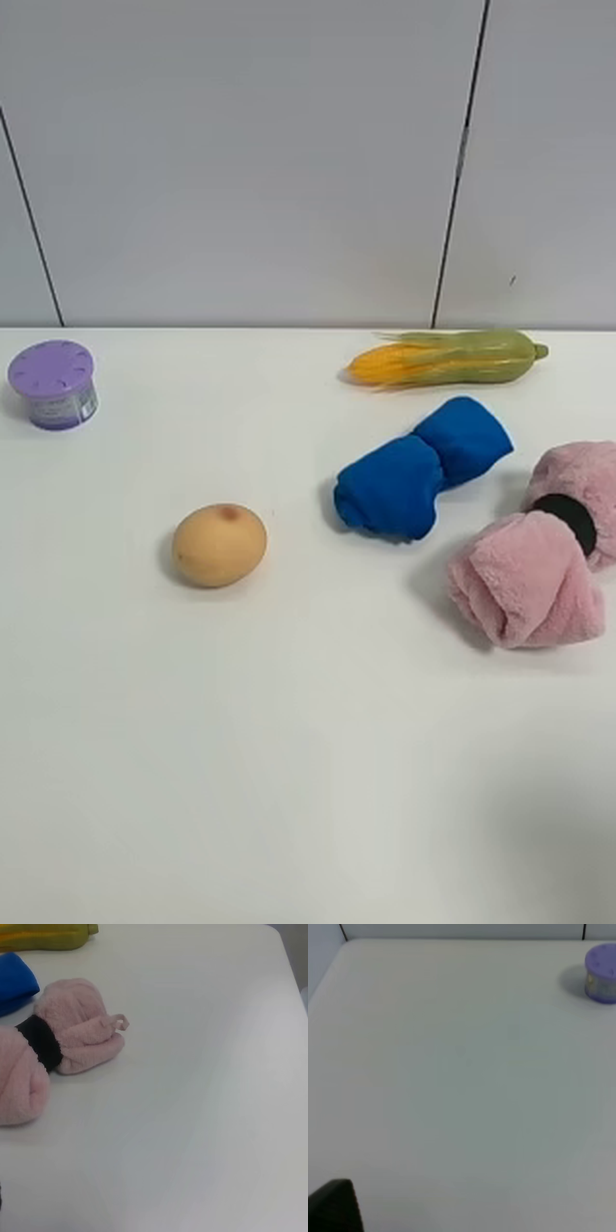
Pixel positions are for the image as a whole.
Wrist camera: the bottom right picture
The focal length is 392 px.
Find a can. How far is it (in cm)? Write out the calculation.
Pixel: (614, 972)
Edges: (614, 942), (614, 1003)
Size in the image = 1003 - 942 = 61 px
Actual size ≈ 8.8 cm
Distance = focal length * actual size / size in the image = 392 * 8.8 / 61 = 56.6 cm
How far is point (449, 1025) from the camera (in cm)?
53.6
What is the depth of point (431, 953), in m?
0.654
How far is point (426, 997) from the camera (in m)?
0.576
